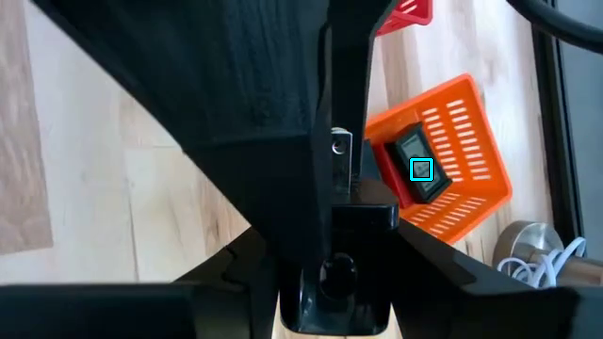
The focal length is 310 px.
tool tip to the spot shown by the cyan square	17 centimetres
